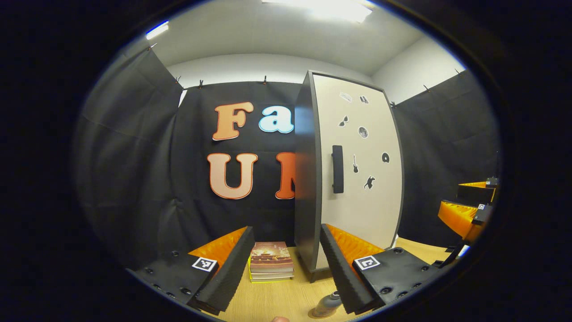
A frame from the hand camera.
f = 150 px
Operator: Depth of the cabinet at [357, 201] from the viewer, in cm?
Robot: 40.3 cm
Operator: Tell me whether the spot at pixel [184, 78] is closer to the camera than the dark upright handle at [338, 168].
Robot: no
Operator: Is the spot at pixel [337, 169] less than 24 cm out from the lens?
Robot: no
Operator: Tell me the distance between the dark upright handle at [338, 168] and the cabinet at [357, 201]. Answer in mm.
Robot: 149 mm
